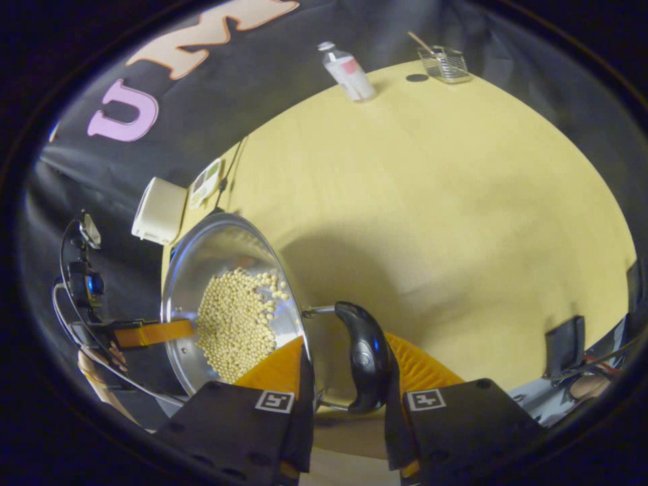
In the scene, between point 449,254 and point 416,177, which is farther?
point 416,177

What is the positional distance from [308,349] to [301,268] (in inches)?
8.39

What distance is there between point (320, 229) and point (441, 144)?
9.31 inches

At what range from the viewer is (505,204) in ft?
0.637

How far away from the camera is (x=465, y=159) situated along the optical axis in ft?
0.778

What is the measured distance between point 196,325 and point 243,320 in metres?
0.106

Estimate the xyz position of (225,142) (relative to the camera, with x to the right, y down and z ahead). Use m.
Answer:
(-0.329, -0.367, 0.591)

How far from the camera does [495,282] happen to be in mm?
181

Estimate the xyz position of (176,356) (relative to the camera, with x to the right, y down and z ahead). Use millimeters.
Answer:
(-228, 186, 229)

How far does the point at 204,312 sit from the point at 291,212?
231 mm

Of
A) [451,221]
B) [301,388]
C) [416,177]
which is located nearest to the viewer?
[301,388]

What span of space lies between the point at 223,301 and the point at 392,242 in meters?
0.238

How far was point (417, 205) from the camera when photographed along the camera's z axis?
0.844 feet

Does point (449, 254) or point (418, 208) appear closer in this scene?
point (449, 254)

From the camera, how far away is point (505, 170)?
201 mm

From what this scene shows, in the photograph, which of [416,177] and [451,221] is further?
[416,177]

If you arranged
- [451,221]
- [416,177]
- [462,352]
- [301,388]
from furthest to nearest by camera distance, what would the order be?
[416,177], [451,221], [462,352], [301,388]

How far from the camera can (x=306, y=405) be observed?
0.066m

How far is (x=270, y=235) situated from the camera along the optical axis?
1.249 ft

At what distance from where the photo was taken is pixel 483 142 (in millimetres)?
226

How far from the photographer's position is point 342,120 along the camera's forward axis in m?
0.388

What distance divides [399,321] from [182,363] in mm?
317

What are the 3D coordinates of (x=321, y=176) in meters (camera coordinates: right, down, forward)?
(-0.006, -0.129, 0.359)
